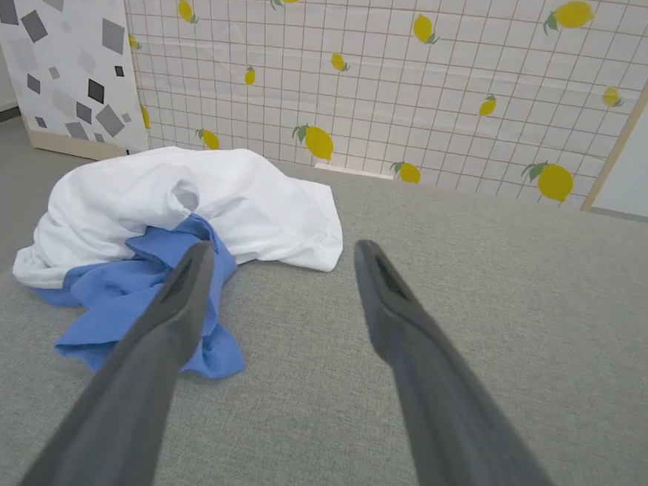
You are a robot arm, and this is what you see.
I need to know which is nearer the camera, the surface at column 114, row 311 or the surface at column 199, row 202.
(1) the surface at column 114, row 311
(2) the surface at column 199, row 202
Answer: 1
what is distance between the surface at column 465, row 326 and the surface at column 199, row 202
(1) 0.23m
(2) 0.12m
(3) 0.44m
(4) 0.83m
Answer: 1
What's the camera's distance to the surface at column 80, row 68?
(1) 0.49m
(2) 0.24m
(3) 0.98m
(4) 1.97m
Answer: 3
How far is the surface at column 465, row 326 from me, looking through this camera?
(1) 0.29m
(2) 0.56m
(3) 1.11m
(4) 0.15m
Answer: 1
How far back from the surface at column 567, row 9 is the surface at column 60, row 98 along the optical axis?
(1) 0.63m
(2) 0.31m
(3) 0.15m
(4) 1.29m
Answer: 2
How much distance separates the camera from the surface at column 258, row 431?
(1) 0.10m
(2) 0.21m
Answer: 2
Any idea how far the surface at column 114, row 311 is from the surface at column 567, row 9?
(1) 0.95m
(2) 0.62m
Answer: 1
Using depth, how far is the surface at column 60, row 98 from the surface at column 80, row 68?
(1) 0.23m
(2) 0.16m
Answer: 2
